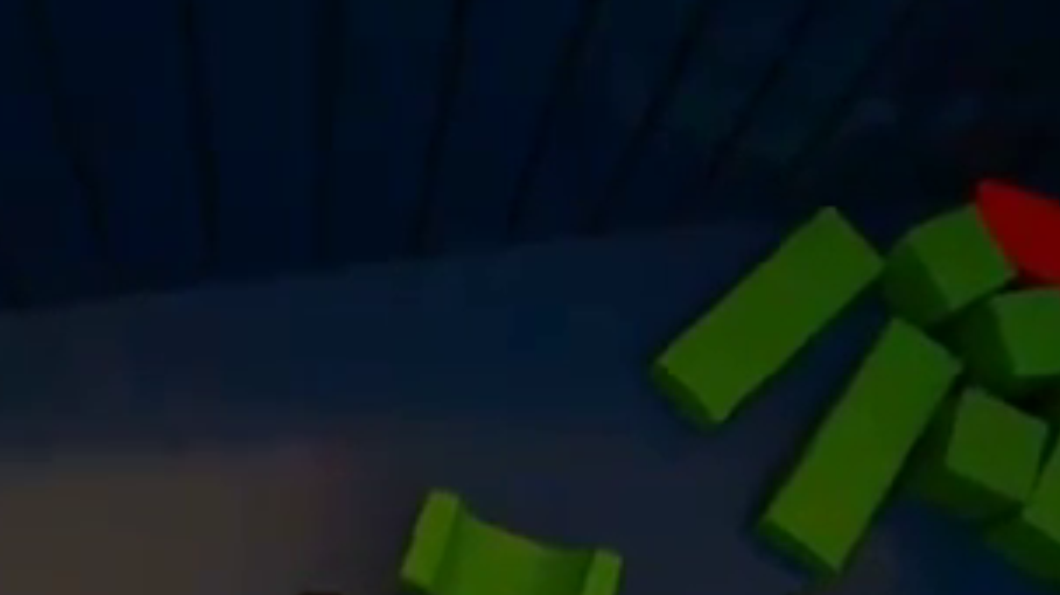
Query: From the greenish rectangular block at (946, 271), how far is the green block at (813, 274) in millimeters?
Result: 43 mm.
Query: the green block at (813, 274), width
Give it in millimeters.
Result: 29 mm.
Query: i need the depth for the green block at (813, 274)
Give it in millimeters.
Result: 378 mm.
